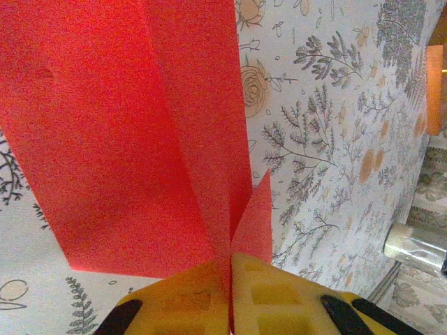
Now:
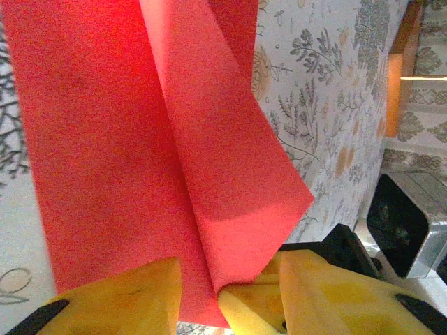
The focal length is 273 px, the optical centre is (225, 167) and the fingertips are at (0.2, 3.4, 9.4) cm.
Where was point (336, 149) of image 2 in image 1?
[359, 153]
